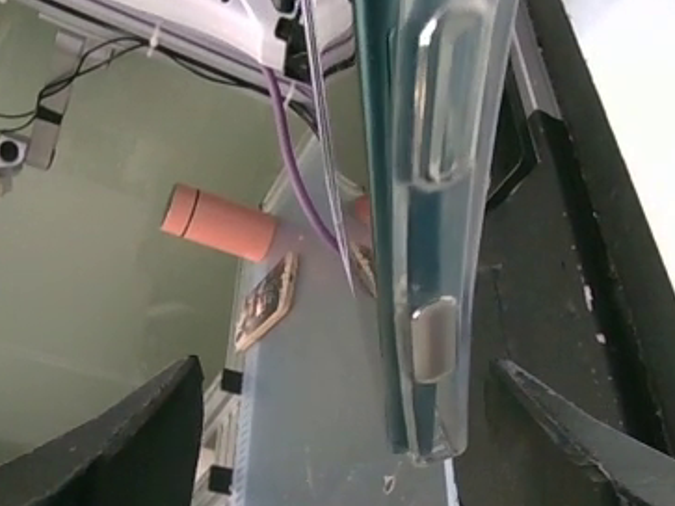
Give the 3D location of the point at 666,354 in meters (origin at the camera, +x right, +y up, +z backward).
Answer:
(0.139, -0.043, -0.302)

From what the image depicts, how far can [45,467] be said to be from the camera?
0.290 feet

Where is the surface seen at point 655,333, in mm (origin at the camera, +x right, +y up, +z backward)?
(138, -35, -312)

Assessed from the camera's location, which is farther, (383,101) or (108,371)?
(108,371)

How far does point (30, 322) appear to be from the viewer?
157.1 centimetres

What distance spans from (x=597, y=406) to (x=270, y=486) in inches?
15.90

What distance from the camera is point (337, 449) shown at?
1.812 ft

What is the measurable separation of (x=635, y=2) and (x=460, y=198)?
378mm

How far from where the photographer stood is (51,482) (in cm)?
8.3

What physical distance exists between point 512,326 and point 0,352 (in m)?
1.497

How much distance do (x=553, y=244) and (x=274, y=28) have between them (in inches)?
8.29

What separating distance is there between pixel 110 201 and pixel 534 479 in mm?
1367

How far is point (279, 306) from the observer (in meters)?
0.784

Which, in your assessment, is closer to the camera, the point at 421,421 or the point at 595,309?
the point at 421,421

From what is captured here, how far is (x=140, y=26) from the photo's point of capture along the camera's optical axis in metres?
0.799

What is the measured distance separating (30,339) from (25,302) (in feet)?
0.362

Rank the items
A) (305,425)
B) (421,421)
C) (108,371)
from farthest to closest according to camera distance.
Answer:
(108,371), (305,425), (421,421)

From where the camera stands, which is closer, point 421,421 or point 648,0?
point 421,421

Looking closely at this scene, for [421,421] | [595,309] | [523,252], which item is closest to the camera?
[421,421]

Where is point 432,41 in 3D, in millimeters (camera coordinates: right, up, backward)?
(9, 20, -69)

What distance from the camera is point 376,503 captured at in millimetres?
469

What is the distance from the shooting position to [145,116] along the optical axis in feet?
4.118

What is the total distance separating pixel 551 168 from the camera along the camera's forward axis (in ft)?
1.369
